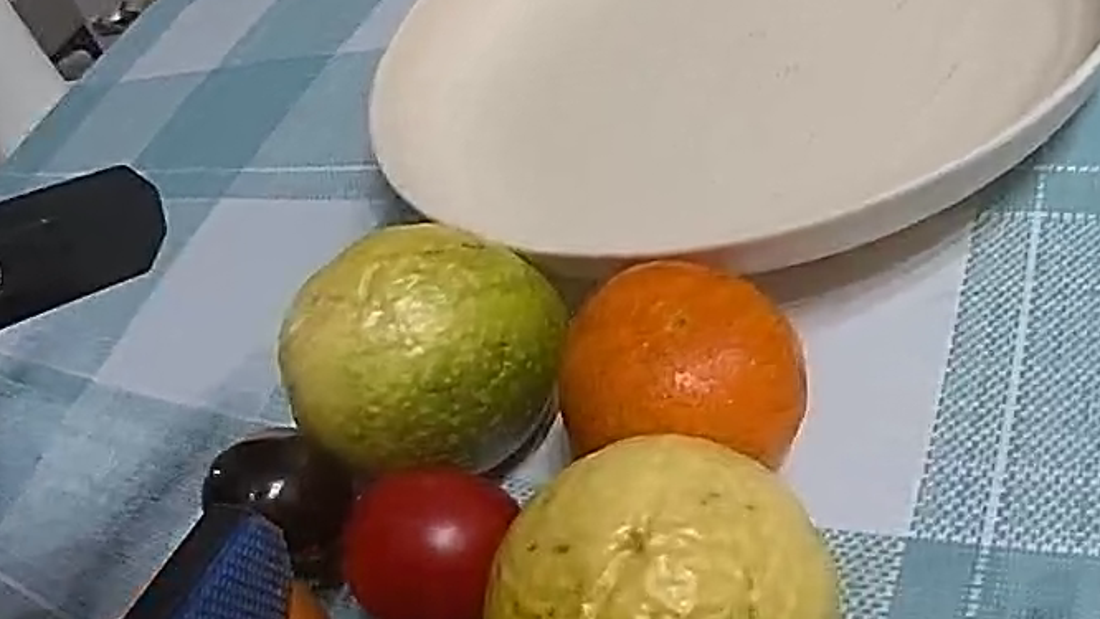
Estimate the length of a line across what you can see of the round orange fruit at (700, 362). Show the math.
Real span ~ 3.9 cm
Endpoints: (563, 356), (804, 368)
Span in the image = sqrt((804 - 563)**2 + (368 - 356)**2) = 241 px
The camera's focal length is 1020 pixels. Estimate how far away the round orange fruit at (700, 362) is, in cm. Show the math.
Depth = focal length * real span / span in the image = 1020 * 3.9 / 241 = 16.5 cm
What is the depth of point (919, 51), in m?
0.25
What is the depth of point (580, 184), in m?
0.24
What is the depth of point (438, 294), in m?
0.17
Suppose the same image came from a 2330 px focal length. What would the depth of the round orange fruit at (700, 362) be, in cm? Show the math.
Depth = focal length * real span / span in the image = 2330 * 3.9 / 241 = 37.7 cm
